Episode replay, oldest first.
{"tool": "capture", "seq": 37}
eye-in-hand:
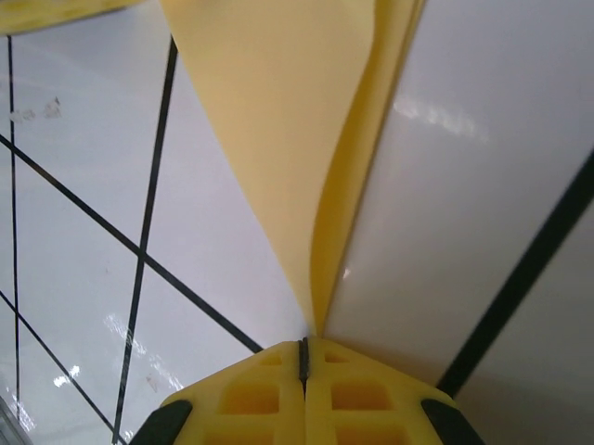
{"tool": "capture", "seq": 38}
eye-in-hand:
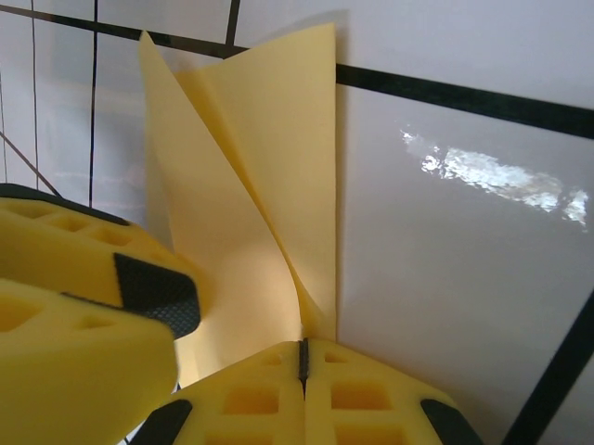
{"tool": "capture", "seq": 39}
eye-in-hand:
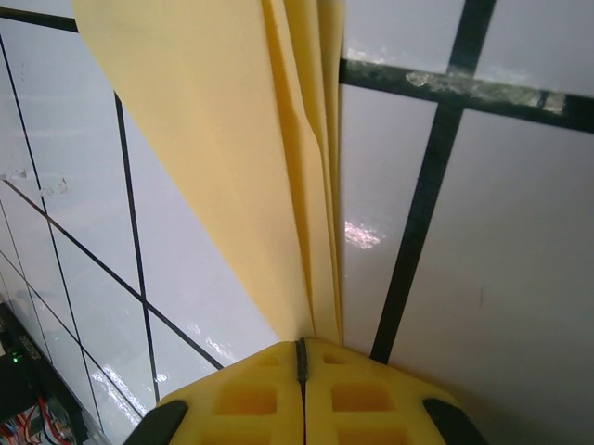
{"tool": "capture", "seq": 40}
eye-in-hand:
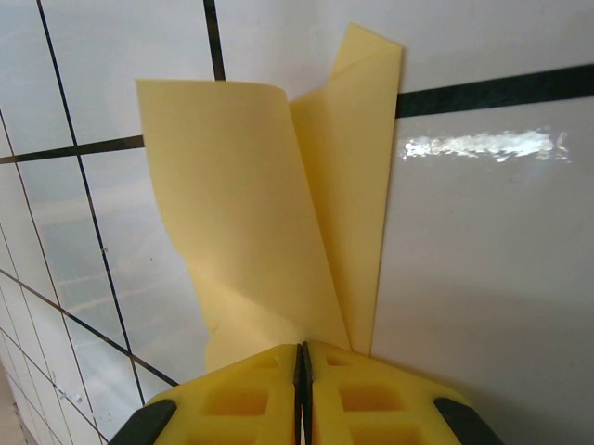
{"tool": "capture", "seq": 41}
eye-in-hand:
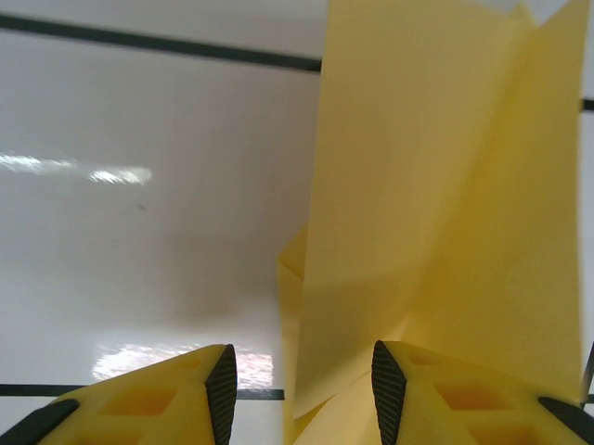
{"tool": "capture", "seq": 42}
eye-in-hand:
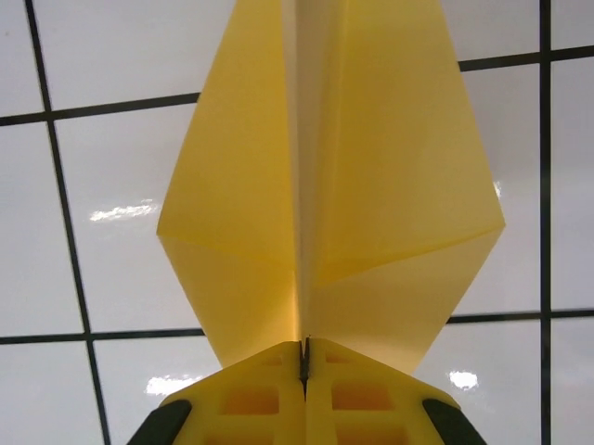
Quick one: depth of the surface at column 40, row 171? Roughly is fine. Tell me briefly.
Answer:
It's roughly 0.16 m from the lens.
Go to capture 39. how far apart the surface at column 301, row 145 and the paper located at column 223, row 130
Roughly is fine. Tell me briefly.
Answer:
Looks like 0.02 m.
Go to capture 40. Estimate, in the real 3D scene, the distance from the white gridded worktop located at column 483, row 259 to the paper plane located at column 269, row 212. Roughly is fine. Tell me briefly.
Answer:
They're about 0.04 m apart.
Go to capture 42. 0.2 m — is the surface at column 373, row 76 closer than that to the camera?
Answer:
yes
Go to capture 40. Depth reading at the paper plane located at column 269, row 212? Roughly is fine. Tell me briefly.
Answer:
Close to 0.08 m.
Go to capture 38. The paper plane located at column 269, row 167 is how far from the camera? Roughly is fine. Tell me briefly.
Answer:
It's 0.10 m away.
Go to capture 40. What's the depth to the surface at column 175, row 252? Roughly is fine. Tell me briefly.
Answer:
The surface at column 175, row 252 sits about 0.12 m away.
